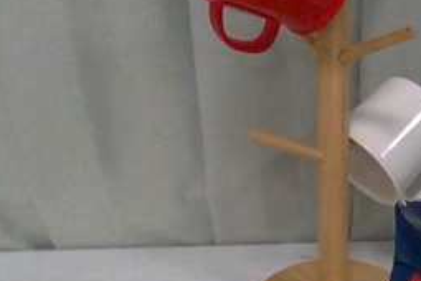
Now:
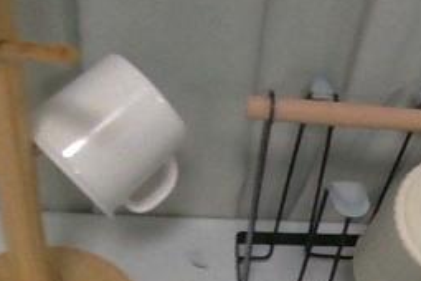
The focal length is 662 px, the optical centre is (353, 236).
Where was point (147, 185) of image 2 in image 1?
[417, 182]
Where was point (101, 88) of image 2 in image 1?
[391, 96]
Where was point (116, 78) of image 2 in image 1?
[400, 89]
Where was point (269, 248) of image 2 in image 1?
out of view
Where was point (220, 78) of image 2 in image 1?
out of view
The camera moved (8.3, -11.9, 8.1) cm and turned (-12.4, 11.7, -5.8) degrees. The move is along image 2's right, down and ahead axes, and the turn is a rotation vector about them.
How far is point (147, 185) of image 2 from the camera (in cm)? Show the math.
Same point in image 1: (417, 182)
Lens distortion: small
With the camera's turn undone = (417, 182) rotated by (12.4, -11.7, 5.8) degrees = (294, 33)
Shift in y = 33 - 185 = -152 px
Pixels from centre = 33 - 236 = -203 px
Depth = (focal length * move down - pixels from centre * move ahead) / shift = (662 * (-11.9) - (-203) * 8.1) / (-152) = (-7877.8 - (-1644.3)) / (-152) = -6233.5 / (-152) = 41.0 cm
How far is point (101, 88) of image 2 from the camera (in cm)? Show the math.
Same point in image 1: (391, 96)
Lens distortion: small
With the camera's turn undone = (391, 96) rotated by (12.4, -11.7, 5.8) degrees = (275, -67)
Shift in x = 275 - 101 = 174 px
Pixels from centre = 275 - 353 = -78 px
Depth = (focal length * move right - pixels from centre * move ahead) / shift = (662 * 8.3 - (-78) * 8.1) / 174 = (5494.6 - (-631.8)) / 174 = 6126.4 / 174 = 35.2 cm
